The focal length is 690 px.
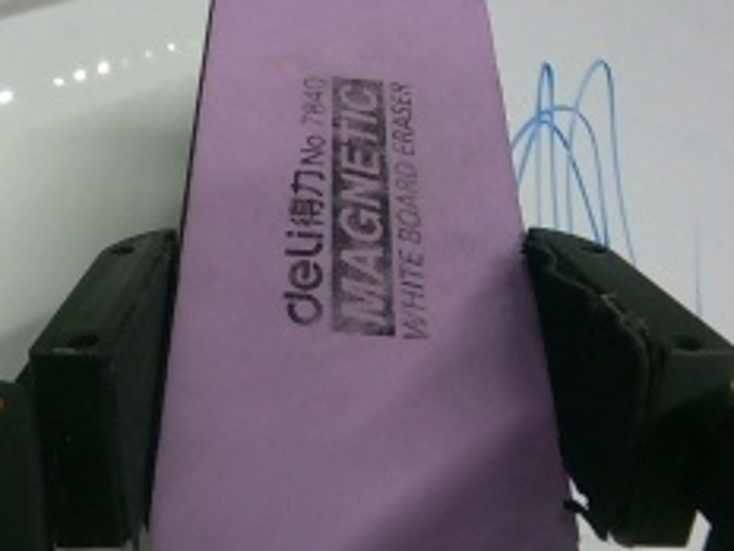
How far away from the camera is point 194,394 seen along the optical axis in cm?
7.8

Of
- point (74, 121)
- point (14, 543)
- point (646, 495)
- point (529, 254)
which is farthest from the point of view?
point (74, 121)

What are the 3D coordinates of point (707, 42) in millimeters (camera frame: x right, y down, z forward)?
(125, -87, 269)

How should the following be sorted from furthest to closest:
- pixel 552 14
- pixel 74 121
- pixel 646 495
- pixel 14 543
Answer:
pixel 552 14, pixel 74 121, pixel 646 495, pixel 14 543

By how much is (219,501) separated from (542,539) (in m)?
0.04

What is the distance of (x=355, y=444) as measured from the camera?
81mm

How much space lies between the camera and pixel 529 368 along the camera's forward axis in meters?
0.09

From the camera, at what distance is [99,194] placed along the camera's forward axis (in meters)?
0.15

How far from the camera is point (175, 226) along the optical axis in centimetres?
15.1

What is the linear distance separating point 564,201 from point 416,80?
103 millimetres

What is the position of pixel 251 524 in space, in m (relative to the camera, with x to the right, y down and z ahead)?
(-0.013, 0.027, 0.075)

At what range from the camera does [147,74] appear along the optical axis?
0.562ft

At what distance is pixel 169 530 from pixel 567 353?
0.05 meters

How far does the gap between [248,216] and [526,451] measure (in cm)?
4.5

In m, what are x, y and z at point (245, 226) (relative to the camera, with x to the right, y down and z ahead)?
(-0.016, -0.006, 0.087)

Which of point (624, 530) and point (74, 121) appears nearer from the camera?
point (624, 530)

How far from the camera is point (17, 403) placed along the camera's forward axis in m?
0.06

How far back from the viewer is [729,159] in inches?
9.15

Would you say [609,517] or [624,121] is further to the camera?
[624,121]

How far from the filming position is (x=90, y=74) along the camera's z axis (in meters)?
0.17

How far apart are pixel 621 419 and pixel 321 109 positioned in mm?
56

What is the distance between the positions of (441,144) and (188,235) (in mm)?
39
